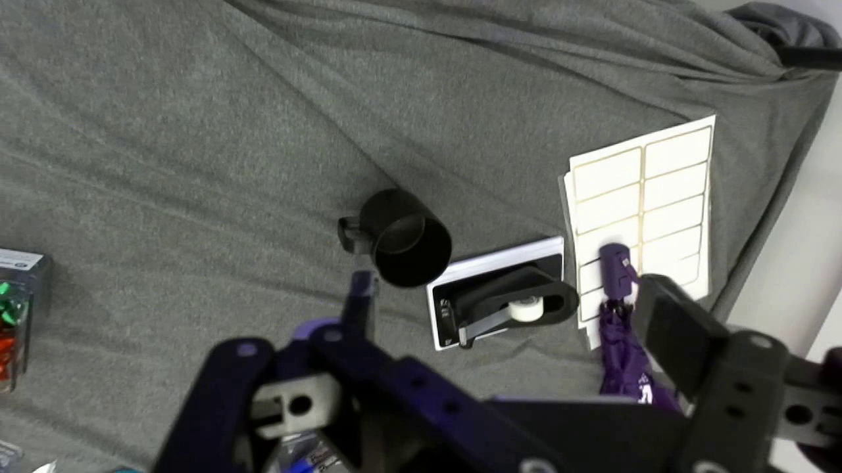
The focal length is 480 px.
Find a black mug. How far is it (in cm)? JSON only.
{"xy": [408, 242], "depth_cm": 53.8}
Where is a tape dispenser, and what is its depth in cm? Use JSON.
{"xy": [519, 302], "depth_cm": 57.3}
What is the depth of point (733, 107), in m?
0.61
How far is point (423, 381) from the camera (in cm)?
9.2
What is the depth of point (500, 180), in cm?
57.3
